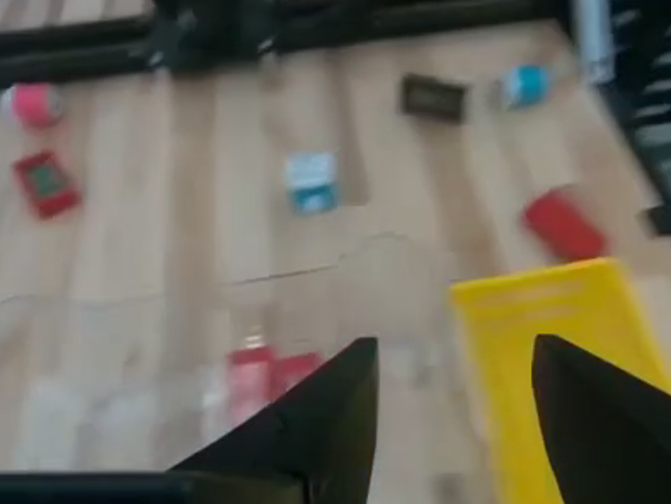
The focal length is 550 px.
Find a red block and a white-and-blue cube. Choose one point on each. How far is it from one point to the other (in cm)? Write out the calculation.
Red block: pixel (554, 218), depth ≈ 44.1 cm
White-and-blue cube: pixel (312, 166), depth ≈ 44.3 cm
Gap in the image plane ≈ 19.8 cm
Depth gap = 44.3 − 44.1 = 0.2 cm
Total distance = √(gap in the image plane² + depth gap²) = √(19.8² + 0.2²) = 19.8 cm
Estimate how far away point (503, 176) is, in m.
0.490
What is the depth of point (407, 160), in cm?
50.2
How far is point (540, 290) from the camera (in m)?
0.370
